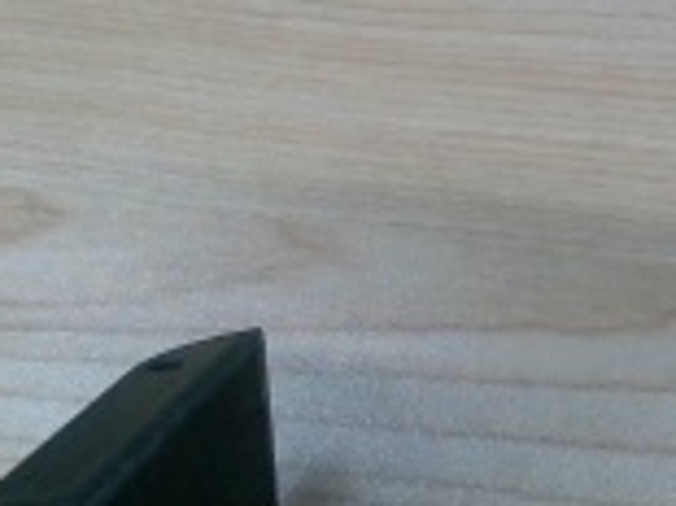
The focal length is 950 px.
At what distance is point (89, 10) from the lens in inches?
6.10

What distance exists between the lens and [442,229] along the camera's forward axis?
0.406ft

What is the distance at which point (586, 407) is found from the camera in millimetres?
107

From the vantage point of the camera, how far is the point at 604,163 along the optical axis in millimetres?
125

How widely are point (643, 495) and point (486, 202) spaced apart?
0.144 ft

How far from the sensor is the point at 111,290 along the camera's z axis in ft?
0.418

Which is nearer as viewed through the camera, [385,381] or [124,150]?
[385,381]

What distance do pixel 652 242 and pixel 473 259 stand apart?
0.91 inches

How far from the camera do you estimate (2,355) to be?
125 millimetres

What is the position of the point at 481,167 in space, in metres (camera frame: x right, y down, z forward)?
(0.019, -0.011, 0.128)

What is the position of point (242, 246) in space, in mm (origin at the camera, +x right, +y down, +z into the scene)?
(-11, -1, 128)

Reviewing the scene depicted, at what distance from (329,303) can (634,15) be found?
0.063 m

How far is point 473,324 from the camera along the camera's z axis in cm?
11.6

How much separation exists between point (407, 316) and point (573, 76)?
4.4 centimetres

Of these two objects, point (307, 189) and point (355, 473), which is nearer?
point (355, 473)

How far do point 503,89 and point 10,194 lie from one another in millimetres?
67

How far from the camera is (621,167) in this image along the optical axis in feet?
0.407

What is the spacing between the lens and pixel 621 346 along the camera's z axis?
0.111 meters

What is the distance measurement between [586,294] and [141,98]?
2.71 inches

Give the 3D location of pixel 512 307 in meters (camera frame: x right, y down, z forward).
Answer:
(0.022, 0.007, 0.116)
